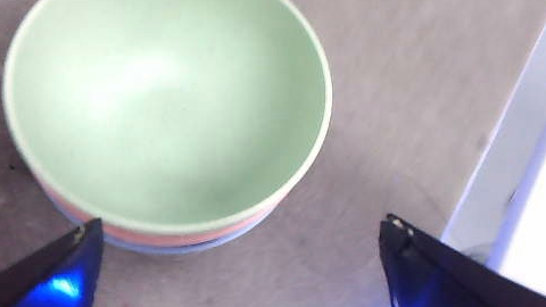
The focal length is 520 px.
* **forward reach from the jaw tips to the green bowl at <168, 89>:** 22.2 centimeters
* **the green bowl at <168, 89> horizontal side vs hand:** Left
